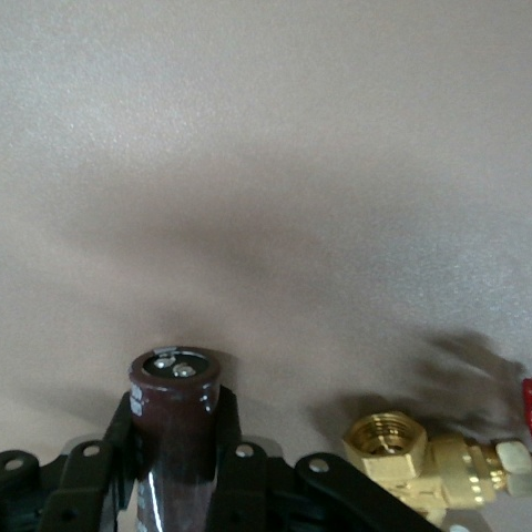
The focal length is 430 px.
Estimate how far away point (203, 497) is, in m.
0.134
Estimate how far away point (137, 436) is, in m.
0.136
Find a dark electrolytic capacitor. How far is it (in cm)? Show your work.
Location: (173, 379)
Endpoints: (136, 439), (214, 439)
Apparent size = 214 - 136 = 78 px
Actual size ≈ 2.4 cm
Distance from the camera = focal length * actual size / apparent size = 430 * 2.4 / 78 = 13.2 cm
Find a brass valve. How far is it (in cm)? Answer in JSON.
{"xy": [447, 471], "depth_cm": 13.3}
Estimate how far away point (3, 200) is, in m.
0.144
